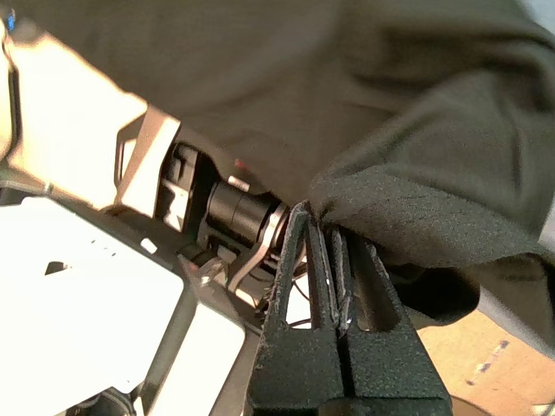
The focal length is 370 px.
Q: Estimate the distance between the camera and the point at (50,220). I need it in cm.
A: Looks like 39.1 cm.
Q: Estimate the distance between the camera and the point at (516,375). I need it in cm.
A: Looks like 79.3 cm.
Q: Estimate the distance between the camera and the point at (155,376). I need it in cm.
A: Looks like 36.9 cm.
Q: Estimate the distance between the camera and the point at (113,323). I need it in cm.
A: Looks like 35.0 cm.
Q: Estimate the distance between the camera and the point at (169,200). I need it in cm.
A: Looks like 78.6 cm.
